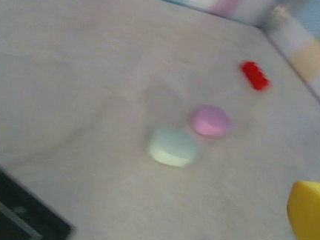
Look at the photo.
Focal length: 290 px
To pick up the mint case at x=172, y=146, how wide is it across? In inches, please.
2.4 inches.
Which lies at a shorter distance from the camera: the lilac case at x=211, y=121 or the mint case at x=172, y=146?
The mint case.
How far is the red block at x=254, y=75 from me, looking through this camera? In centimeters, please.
58.3 centimeters.
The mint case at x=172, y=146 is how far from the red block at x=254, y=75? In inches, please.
13.2 inches.
